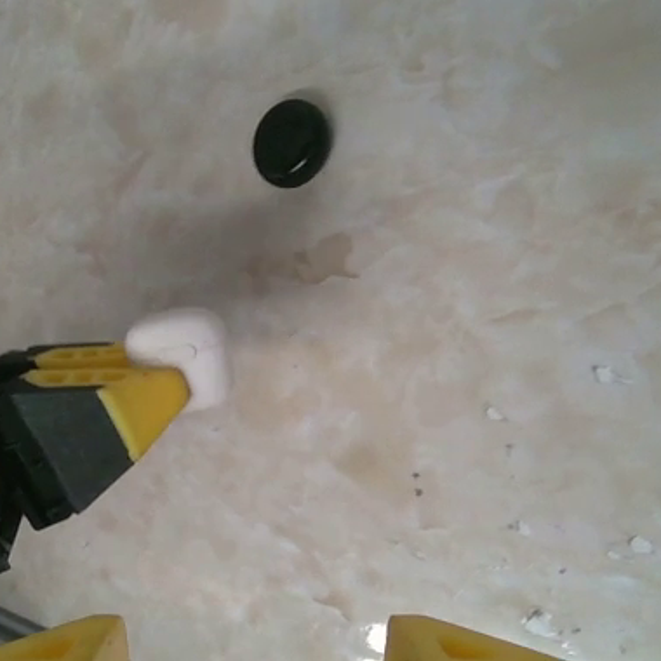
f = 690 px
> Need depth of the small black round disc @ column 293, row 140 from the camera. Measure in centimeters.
38.0 cm
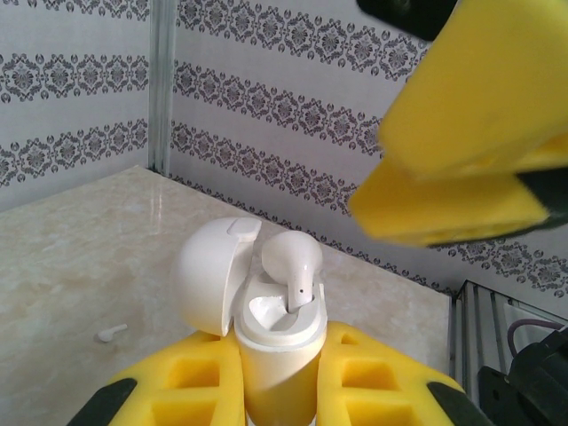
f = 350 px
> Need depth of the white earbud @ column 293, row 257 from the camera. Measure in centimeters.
8.6 cm
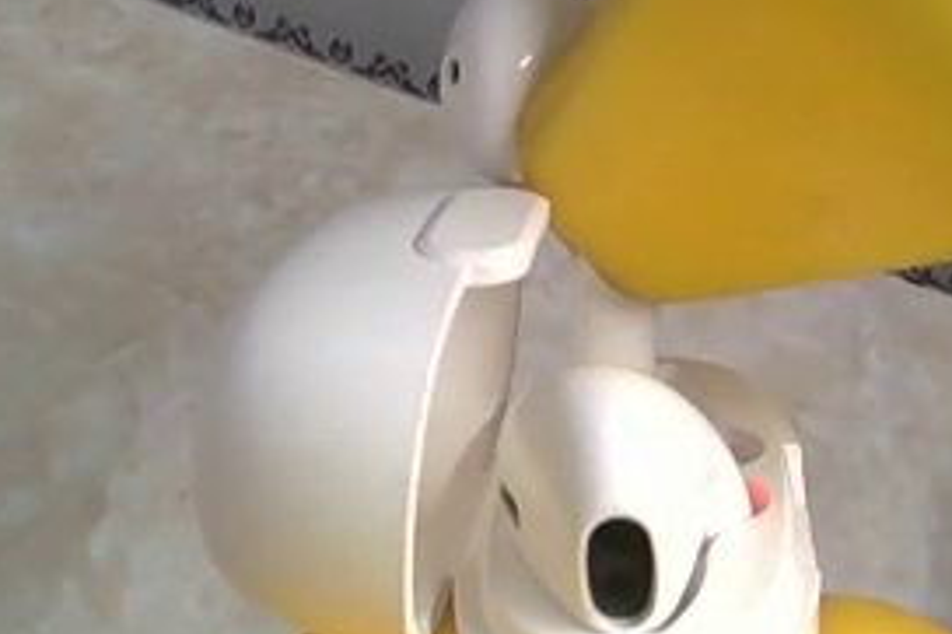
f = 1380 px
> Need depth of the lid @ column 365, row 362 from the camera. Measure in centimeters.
7.2 cm
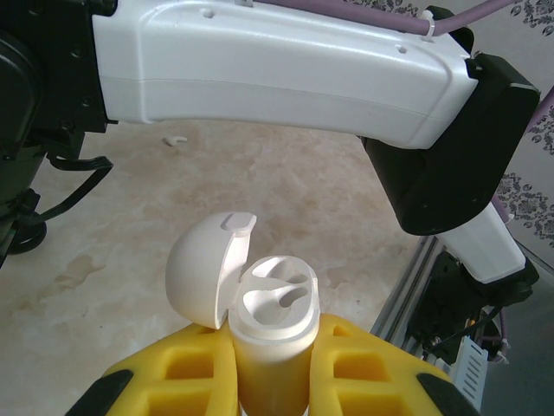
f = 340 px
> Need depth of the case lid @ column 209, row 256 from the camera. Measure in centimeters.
7.2 cm
